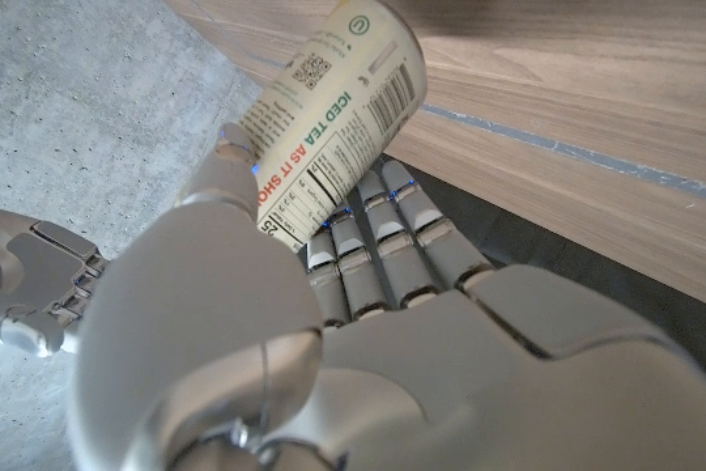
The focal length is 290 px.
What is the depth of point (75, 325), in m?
0.240
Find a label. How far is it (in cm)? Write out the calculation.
Position in the image: (332, 110)
Opposite edges: (276, 80), (374, 160)
Span in the image = sqrt((374 - 276)^2 + (160 - 80)^2) = 127 px
Physical span: about 5.4 cm
Depth = focal length * physical span / span in the image = 290 * 5.4 / 127 = 12.3 cm
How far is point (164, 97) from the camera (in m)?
0.745
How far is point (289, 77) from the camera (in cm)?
12.5
